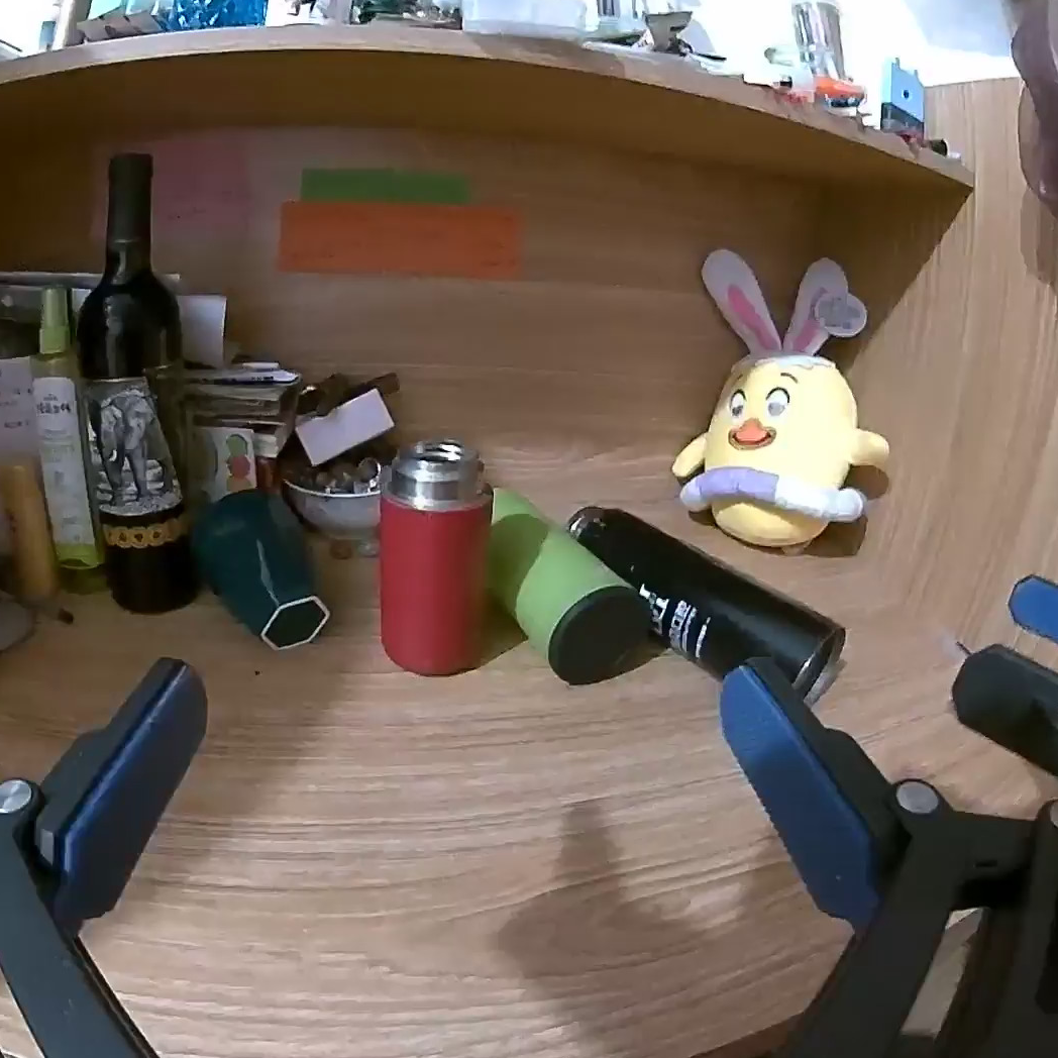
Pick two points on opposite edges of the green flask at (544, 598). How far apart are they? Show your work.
Physical size ≈ 6.2 cm
Opposite edges: (515, 624), (593, 555)
Size in the image = √((593 − 515)² + (624 − 555)²) = 104 px
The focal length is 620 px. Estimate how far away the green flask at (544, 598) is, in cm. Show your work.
Depth = focal length × physical size / size in the image = 620 × 6.2 / 104 = 37.0 cm
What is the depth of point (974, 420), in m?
0.366
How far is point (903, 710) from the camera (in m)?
0.310
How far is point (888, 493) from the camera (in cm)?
47.2
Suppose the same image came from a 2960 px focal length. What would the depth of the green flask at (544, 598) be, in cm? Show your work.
Depth = focal length × physical size / size in the image = 2960 × 6.2 / 104 = 176.5 cm
